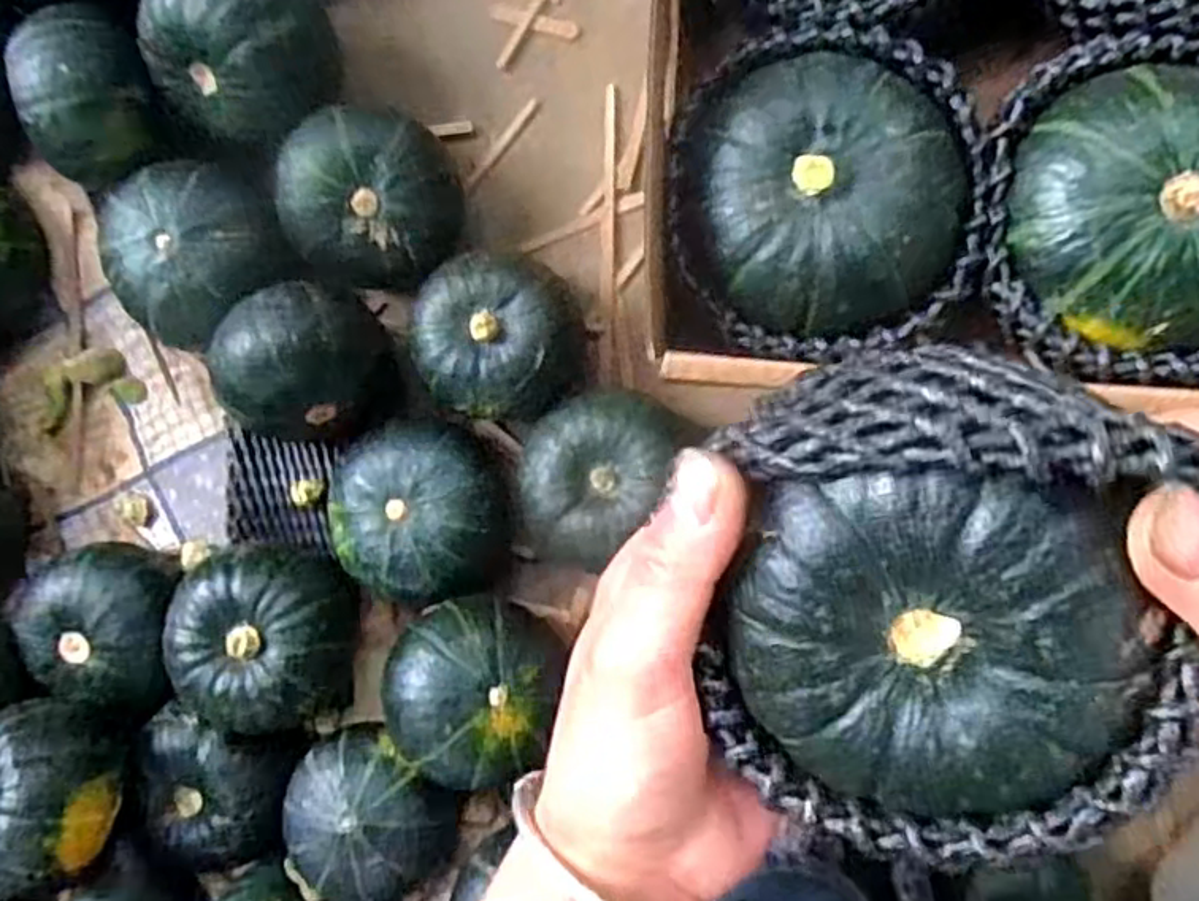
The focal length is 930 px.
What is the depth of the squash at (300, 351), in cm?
47.2
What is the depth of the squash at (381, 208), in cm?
47.7
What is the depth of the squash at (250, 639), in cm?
47.8
